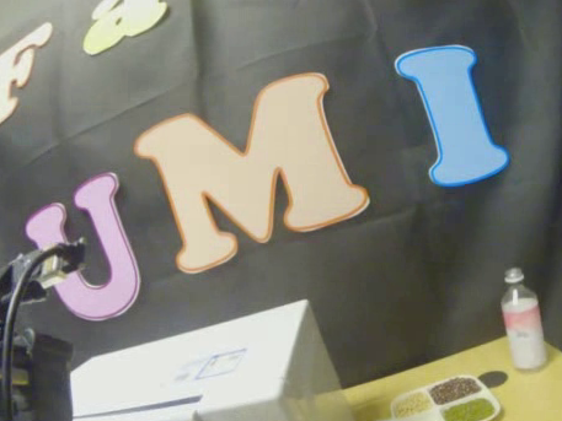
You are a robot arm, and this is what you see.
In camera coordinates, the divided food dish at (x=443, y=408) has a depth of 18.5 inches.
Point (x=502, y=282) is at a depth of 24.8 inches.
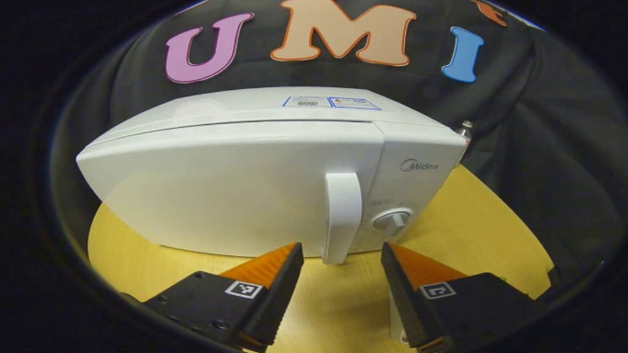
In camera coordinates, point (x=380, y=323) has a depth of 7.0 inches.
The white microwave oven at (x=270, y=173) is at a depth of 5.8 inches.
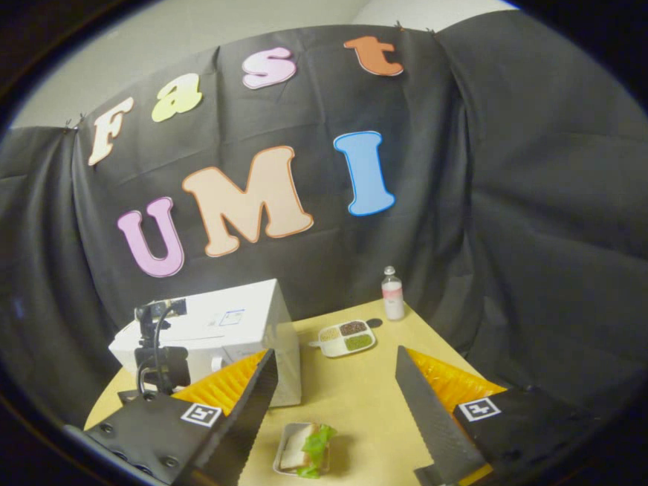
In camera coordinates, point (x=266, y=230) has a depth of 28.3 inches.
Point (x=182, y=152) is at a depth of 25.0 inches.
